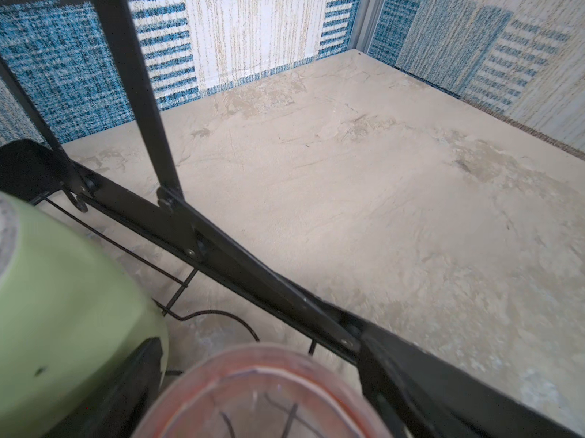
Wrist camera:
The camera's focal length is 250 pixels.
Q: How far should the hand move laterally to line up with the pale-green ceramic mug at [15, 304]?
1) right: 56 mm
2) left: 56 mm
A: 2
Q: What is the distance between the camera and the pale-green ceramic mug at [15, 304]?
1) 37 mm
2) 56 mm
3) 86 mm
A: 2
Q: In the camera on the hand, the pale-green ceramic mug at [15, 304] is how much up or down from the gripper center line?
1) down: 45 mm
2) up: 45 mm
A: 2
